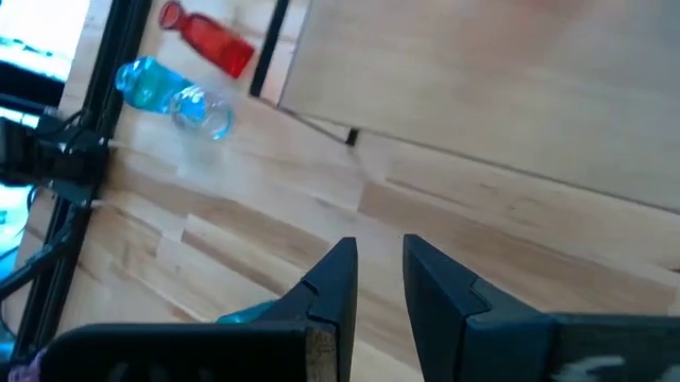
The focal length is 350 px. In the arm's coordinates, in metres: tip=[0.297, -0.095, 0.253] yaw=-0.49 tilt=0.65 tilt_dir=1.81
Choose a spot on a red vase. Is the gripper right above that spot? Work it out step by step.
Red vase: at (216, 41)
Going straight down, the gripper lands at: (477, 237)
Offset right in the image ≈ -0.297 m
Offset up in the image ≈ 0.244 m
Image right, in the arm's axes = (cos(yaw), sin(yaw)) = (cos(-0.49), sin(-0.49)) = (0.882, -0.471)
Image up, in the arm's axes = (-sin(yaw), cos(yaw)) = (0.471, 0.882)
Move = offset right × image right + offset up × image up = -0.297 × (0.882, -0.471) + 0.244 × (0.471, 0.882) = (-0.147, 0.355) m
Goal = tip + move = (0.297, -0.095) + (-0.147, 0.355) = (0.150, 0.260) m
Length of the move = √((-0.147)² + 0.355²) = 0.384 m
Lined up (within 0.02 m)? 0.384 ≥ 0.02, so no
